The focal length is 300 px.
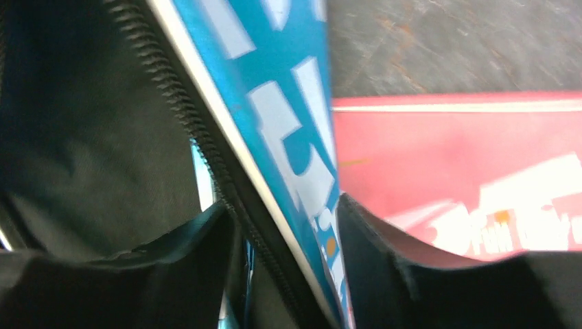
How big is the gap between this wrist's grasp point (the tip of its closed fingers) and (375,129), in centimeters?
11.3

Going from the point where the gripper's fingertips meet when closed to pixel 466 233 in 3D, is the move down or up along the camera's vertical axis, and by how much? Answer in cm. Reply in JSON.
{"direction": "down", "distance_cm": 3.8}

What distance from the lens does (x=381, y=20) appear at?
0.737 ft

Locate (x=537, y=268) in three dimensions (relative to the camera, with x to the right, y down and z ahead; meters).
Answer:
(0.029, 0.012, 0.034)

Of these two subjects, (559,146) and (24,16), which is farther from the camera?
(559,146)

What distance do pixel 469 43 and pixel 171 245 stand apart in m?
0.257

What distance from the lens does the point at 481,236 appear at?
236 mm

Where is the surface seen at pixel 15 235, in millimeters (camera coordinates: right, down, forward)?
(-204, 52, 219)

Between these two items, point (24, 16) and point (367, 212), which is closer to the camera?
point (367, 212)

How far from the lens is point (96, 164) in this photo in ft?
0.714

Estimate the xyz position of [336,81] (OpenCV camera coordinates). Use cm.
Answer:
(3.7, -6.7, 23.4)

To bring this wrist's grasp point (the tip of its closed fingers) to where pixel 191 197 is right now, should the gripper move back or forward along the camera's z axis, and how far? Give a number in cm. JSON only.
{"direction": "forward", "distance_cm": 7.4}

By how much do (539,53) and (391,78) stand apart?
4.73 inches

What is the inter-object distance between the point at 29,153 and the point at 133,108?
8.4 cm

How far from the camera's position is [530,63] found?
236mm

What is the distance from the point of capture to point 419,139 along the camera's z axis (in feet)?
0.752

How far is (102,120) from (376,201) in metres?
0.214

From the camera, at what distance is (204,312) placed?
9.3 centimetres

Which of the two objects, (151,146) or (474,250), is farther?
(474,250)

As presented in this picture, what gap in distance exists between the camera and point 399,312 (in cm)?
6.7

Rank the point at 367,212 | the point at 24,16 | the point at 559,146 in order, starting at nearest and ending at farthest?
the point at 367,212 < the point at 24,16 < the point at 559,146

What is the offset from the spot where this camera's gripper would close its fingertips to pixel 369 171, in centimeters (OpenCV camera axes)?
(6.4, -1.2, 8.2)

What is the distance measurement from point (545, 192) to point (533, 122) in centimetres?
5.5

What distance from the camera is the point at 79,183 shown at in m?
0.219

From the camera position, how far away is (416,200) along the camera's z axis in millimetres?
233

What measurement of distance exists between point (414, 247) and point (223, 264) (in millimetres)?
73

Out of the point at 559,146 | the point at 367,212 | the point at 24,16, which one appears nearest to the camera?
the point at 367,212
